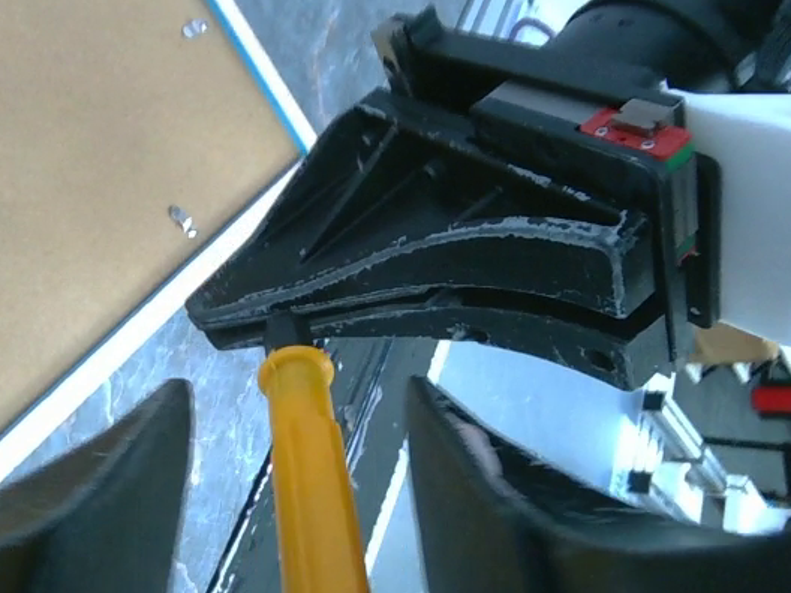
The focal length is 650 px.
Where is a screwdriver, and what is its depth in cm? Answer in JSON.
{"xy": [318, 523], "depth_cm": 12.4}
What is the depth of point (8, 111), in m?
0.34
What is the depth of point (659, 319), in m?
0.14
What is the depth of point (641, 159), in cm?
11.7
